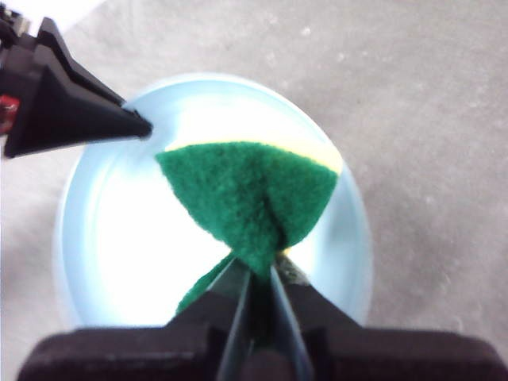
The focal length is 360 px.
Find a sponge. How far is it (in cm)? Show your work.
Pixel: (258, 194)
Edge pixels: (246, 141), (266, 280)
Span in pixels = √((266 − 246)² + (280 − 141)²) = 140 px
Real span ≈ 4.9 cm
Distance from the camera = focal length × real span ÷ span in pixels = 360 × 4.9 ÷ 140 = 12.6 cm
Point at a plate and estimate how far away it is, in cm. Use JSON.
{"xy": [131, 250], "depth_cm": 27.5}
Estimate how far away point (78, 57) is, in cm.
60.8
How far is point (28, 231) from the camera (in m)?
0.442
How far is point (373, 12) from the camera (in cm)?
52.3
